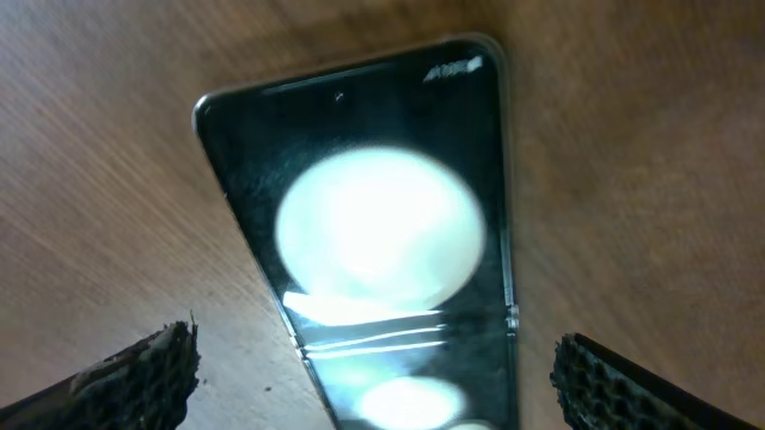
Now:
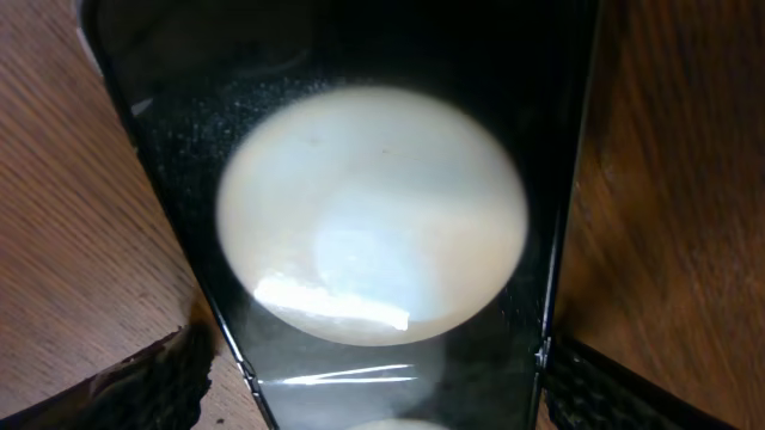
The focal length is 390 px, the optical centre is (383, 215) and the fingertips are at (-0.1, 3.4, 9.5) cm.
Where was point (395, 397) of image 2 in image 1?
[407, 358]
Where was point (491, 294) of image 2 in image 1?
[465, 276]
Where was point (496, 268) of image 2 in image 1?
[465, 258]
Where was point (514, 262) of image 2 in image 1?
[477, 253]
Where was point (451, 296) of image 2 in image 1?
[437, 280]
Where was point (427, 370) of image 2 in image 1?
[429, 336]
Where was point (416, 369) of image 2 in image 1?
[421, 335]
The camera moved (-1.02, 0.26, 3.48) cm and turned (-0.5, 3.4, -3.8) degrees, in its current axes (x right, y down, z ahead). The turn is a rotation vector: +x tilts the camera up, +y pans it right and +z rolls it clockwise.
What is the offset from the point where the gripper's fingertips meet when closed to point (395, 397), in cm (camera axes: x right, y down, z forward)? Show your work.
In image 1: (407, 358)
Lens distortion: small
Corrected for the turn = (407, 358) rotated by (0.5, -3.4, 3.8) degrees = (374, 354)
Parallax in y = 354 - 397 = -43 px
Pixels from centre = 354 - 215 = 139 px
Depth = (focal length * move down - pixels from centre * move ahead) / parallax = (390 * 0.26 - 139 * 3.48) / (-43) = (101.4 - 483.72) / (-43) = -382.32 / (-43) = 8.9 cm
Right of the camera = (x - centre x) * depth / focal length = (395 - 383) * 8.9 / 390 = 0.3 cm
Down from the camera = (y - centre y) * depth / focal length = (397 - 215) * 8.9 / 390 = 4.2 cm
From the fingertips = (right, down, depth) - fingertips = (0.3, 4.2, 8.9) - (-0.1, 3.4, 9.5) = (0.4, 0.8, -0.6) cm
Would closing now pinch that exact spot? yes
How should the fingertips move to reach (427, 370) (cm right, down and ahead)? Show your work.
In image 1: (429, 336)
Lens distortion: small
Corrected for the turn = (429, 336) rotated by (0.5, -3.4, 3.8) degrees = (398, 334)
Parallax in y = 334 - 370 = -36 px
Pixels from centre = 334 - 215 = 119 px
Depth = (focal length * move down - pixels from centre * move ahead) / parallax = (390 * 0.26 - 119 * 3.48) / (-36) = (101.4 - 414.12) / (-36) = -312.72 / (-36) = 8.7 cm
Right of the camera = (x - centre x) * depth / focal length = (427 - 383) * 8.7 / 390 = 1.0 cm
Down from the camera = (y - centre y) * depth / focal length = (370 - 215) * 8.7 / 390 = 3.5 cm
From the fingertips = (right, down, depth) - fingertips = (1.0, 3.5, 8.7) - (-0.1, 3.4, 9.5) = (1.1, 0.1, -0.8) cm
Would closing now pinch that exact spot? yes
